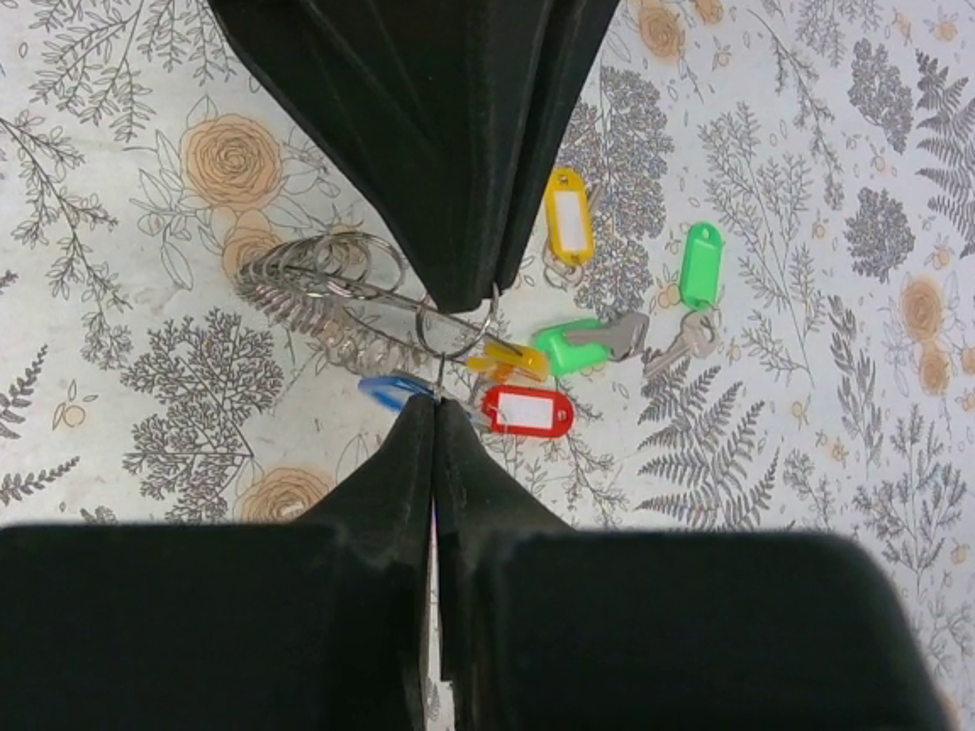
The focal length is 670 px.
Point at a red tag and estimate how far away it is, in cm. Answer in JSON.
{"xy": [518, 409], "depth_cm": 30.7}
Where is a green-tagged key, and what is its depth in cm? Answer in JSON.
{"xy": [701, 263], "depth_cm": 35.1}
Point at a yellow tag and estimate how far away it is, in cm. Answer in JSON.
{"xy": [565, 192], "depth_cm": 32.1}
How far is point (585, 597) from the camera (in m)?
0.032
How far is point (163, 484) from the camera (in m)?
0.255
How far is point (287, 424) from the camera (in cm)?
27.3
